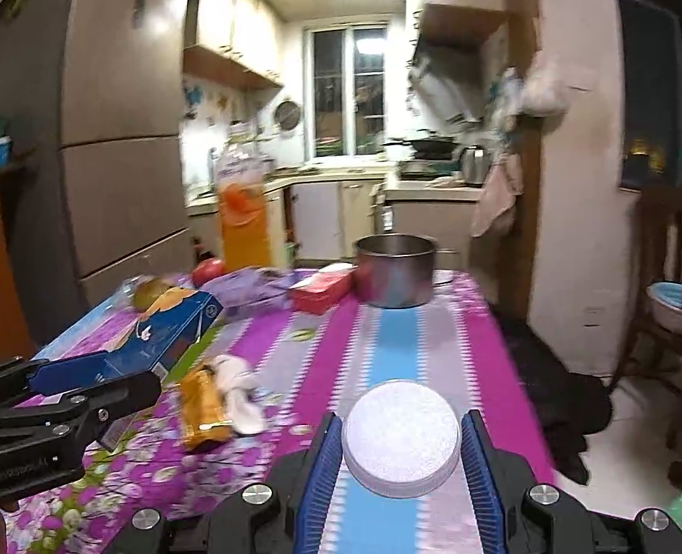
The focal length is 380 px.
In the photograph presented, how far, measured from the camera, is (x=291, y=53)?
125.33 inches

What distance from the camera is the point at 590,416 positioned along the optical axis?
3.907ft

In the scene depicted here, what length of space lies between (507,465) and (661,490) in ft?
4.55

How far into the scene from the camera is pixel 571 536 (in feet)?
0.16

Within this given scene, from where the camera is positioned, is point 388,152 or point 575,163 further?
point 388,152

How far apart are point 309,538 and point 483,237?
1.70 metres

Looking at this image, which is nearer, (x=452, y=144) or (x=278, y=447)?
(x=278, y=447)

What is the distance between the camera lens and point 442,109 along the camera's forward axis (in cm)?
253.7

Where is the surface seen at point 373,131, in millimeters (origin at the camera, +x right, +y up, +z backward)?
(275, 1408, -3495)

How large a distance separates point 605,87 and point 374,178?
2.03 meters

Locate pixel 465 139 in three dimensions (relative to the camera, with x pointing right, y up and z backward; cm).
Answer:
(79.4, 93.7, -235.2)

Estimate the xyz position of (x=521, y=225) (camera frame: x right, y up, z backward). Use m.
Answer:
(0.690, 0.214, -1.363)

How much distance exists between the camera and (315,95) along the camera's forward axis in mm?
3415

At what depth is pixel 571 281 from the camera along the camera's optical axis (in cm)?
136.4

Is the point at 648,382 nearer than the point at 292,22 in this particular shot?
Yes

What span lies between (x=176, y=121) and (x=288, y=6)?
228.2 cm

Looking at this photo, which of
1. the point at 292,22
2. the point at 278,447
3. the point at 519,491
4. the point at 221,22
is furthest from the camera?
the point at 292,22

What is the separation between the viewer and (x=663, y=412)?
1.12 metres

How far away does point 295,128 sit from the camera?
11.236 feet

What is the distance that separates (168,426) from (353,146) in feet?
11.44

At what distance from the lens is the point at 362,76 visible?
10.932 ft

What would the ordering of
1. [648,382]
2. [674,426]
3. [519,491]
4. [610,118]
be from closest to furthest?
[519,491] → [674,426] → [610,118] → [648,382]

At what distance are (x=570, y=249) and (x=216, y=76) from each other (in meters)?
2.62
